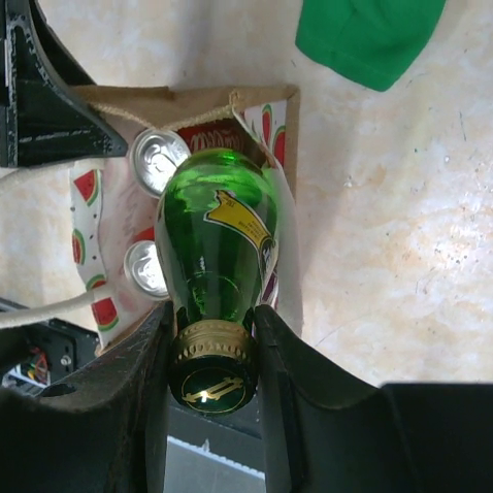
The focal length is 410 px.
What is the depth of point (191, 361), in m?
0.12
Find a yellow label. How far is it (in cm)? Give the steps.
Pixel: (232, 214)
Endpoints: (219, 205), (272, 257)
Size in pixels = sqrt((272 - 219)^2 + (257 - 205)^2) = 74 px
Actual size ≈ 3.1 cm
Distance from the camera = focal length * actual size / size in pixels = 410 * 3.1 / 74 = 17.2 cm
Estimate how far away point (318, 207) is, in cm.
39.4
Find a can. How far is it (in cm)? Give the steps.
Pixel: (142, 268)
Endpoints: (135, 242), (150, 298)
Size in pixels = sqrt((150 - 135)^2 + (298 - 242)^2) = 58 px
Actual size ≈ 5.1 cm
Distance from the camera = focal length * actual size / size in pixels = 410 * 5.1 / 58 = 36.1 cm
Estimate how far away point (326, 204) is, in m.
0.39
